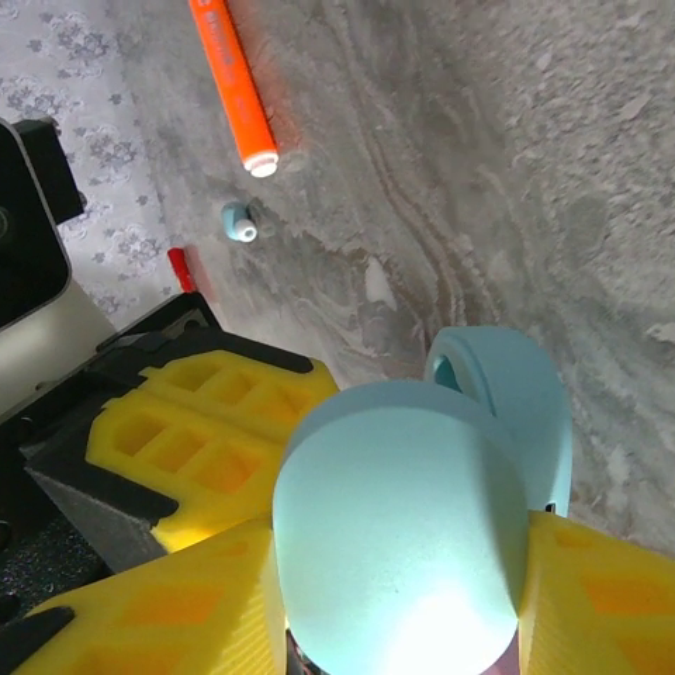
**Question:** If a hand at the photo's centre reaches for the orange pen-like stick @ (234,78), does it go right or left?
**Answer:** Left.

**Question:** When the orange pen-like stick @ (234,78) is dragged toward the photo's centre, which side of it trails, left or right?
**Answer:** Left.

